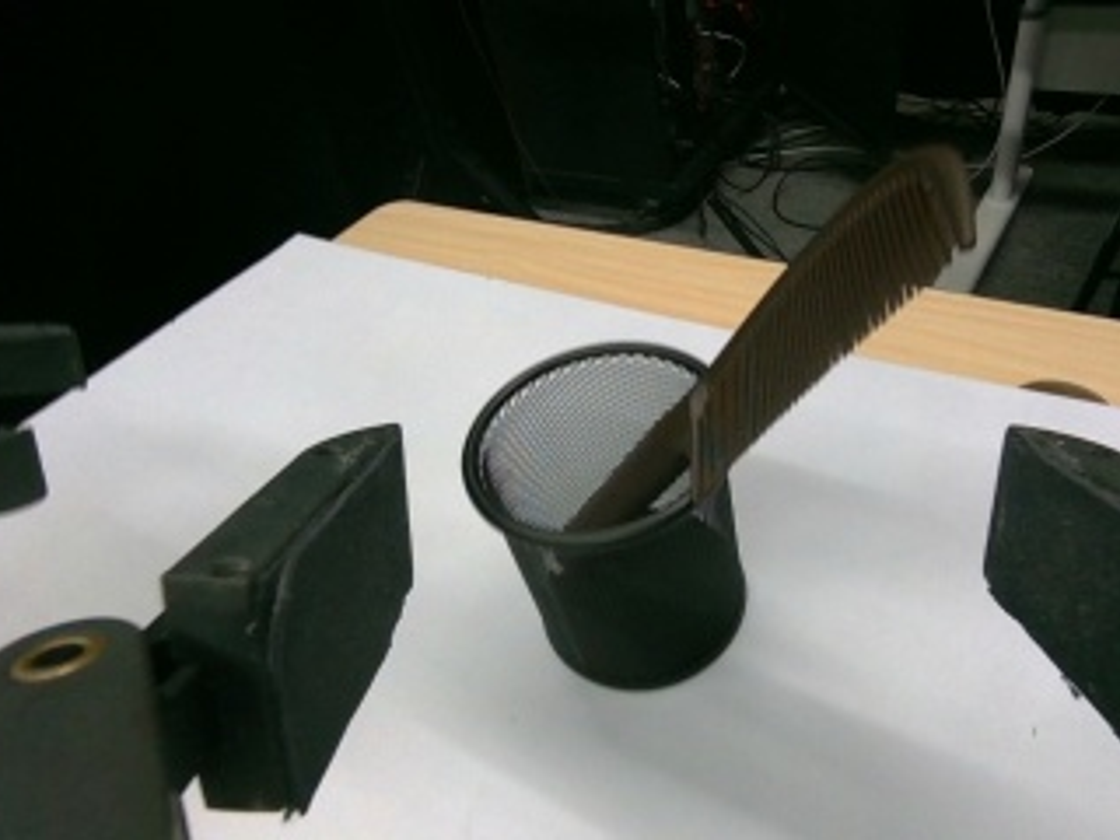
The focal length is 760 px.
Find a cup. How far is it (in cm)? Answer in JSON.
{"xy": [635, 586], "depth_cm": 24.0}
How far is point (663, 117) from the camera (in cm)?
160.4
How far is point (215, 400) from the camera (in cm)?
45.8
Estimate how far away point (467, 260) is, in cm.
57.1
